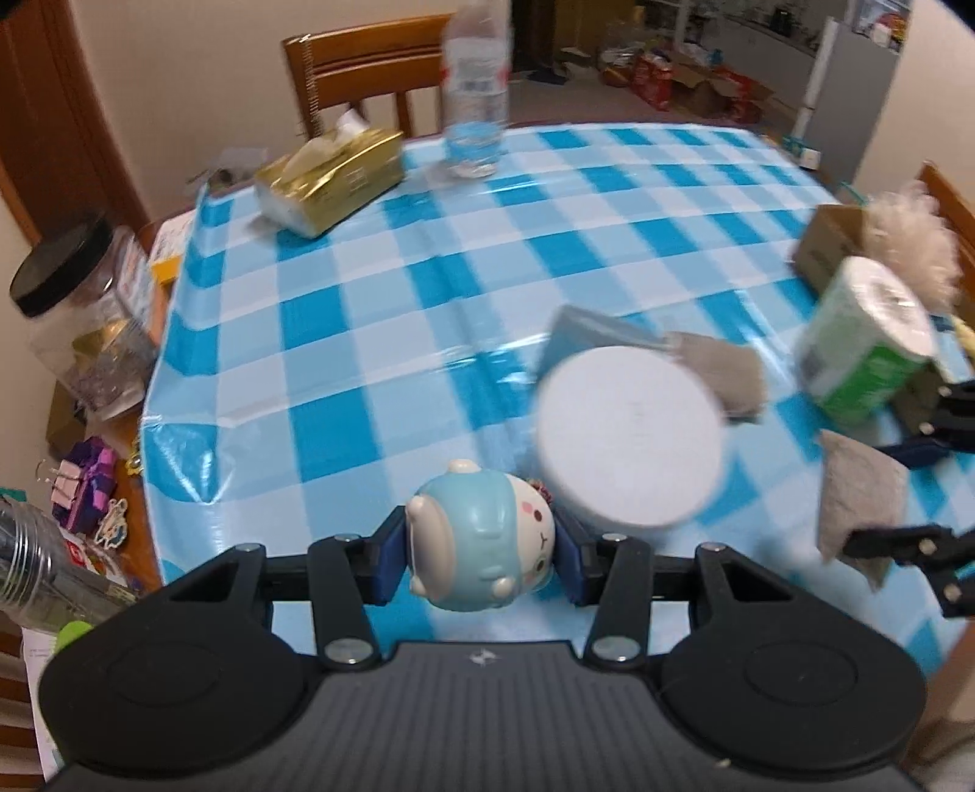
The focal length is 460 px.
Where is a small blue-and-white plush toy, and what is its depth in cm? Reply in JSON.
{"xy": [481, 541], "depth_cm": 12.2}
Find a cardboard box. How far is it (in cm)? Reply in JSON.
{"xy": [832, 250], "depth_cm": 32.1}
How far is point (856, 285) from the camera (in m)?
0.232
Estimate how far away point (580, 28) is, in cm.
256.8
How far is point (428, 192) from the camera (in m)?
0.428
